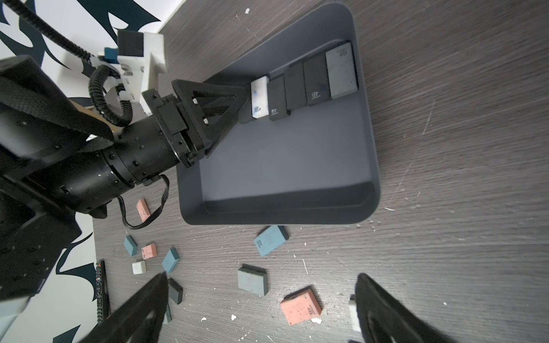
Q: How do I get my jaws over to the dark eraser at 315,70? Need all three directions. Round it.
A: You'd move 5 centimeters to the right, 9 centimeters up and 17 centimeters forward.
Q: Lateral offset, tool tip to the white eraser at 260,103? Round it.
A: About 1 centimeter to the left.
Q: How far is the white eraser at 260,103 beyond where the jaws currently end, along the gripper axis? Round it.
A: 20 centimeters forward.
